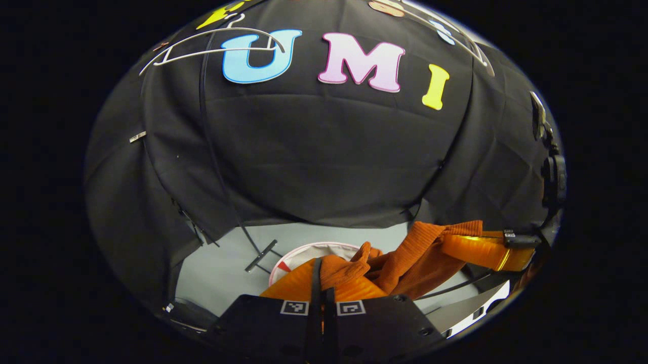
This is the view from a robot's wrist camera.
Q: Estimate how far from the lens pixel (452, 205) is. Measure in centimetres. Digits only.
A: 85.4
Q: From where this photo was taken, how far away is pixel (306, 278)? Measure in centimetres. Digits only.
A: 9.9
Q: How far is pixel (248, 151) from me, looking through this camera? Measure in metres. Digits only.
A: 0.637
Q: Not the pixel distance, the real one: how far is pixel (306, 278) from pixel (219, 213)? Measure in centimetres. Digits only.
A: 103.1
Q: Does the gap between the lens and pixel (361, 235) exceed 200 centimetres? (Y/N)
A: N
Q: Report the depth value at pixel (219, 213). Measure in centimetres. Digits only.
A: 88.0
